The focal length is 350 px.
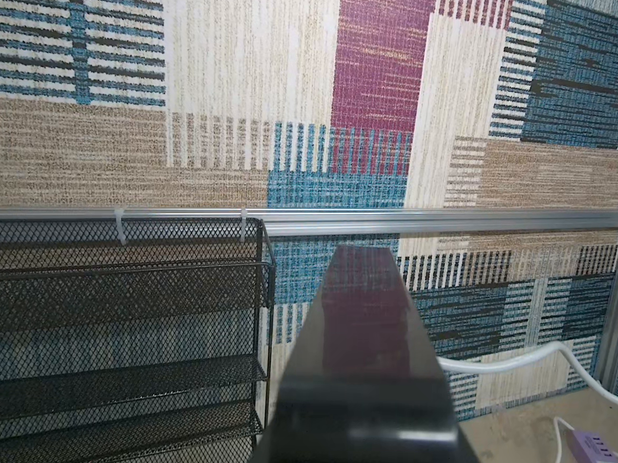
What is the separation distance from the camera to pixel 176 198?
436 mm

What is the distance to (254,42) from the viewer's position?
1.325ft

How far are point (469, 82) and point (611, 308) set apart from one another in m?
0.619

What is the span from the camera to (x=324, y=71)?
432 millimetres

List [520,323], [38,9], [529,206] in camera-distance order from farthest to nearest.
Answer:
[520,323], [529,206], [38,9]

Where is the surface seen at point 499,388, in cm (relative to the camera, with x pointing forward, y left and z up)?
(71.1, -40.0, -30.8)

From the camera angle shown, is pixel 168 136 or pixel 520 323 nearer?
pixel 168 136

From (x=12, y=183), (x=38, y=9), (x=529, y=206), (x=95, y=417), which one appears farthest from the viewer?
(x=529, y=206)

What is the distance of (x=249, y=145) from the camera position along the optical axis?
1.435ft

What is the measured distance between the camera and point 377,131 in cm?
47.5

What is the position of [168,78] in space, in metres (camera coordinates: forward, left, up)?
(0.398, 0.147, 0.156)

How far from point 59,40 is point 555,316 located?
88.0 cm

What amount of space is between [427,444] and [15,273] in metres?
0.430

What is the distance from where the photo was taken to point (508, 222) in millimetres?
565

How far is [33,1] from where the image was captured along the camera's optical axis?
0.354m

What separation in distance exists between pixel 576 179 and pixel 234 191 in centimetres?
62.6

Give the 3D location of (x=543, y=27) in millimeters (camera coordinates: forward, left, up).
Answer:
(498, -379, 310)

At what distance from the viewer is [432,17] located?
449 mm

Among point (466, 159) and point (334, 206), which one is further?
point (466, 159)

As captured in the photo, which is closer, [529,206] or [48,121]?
[48,121]

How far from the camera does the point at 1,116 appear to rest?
377 mm

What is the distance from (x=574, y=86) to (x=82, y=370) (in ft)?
2.675

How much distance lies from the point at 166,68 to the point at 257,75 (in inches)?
3.66
